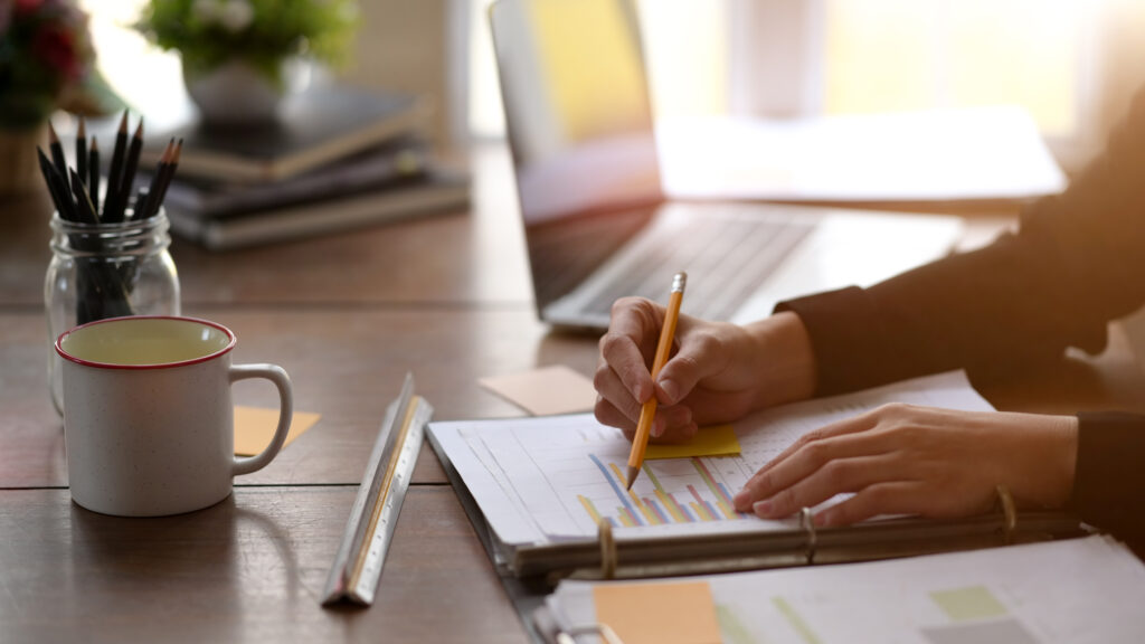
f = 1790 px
> closer one? the white ceramic mug / the laptop keyboard
white ceramic mug
> Looking at this photo, what's the depth of the document on desk at [672, 491]? [inches]
36.1
> Could you estimate how far the yellow pencil at [655, 370] is from the camera? [inches]
38.6
> How far into the scene is the glass jar, counting from the camera? [inches]
40.7
> Work out how far the metal ruler is from the camera's viewpoint. [inches]
36.8
> Give the depth of pixel [585, 519] relative to the camera. [inches]
34.7
